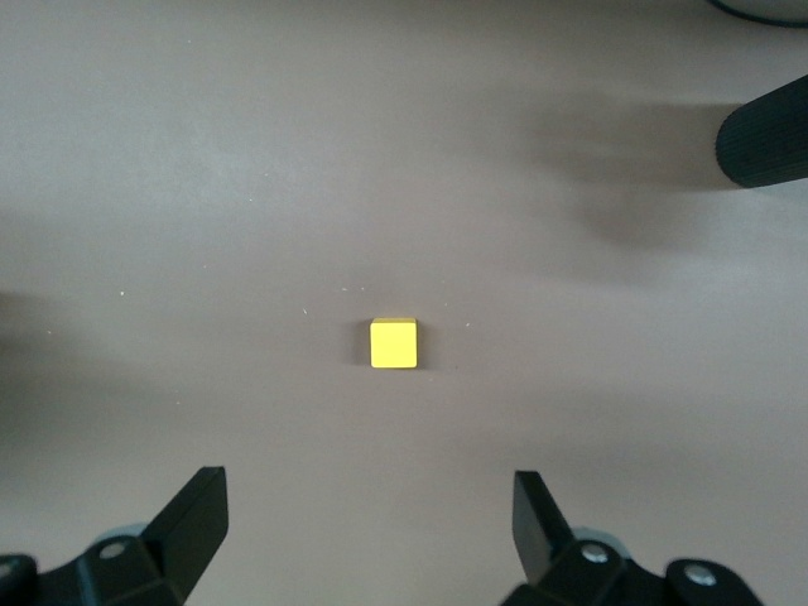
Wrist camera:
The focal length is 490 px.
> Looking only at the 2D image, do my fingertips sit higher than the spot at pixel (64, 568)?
yes
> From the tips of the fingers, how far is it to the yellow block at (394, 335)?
37.2 centimeters
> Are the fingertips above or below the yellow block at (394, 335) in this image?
below
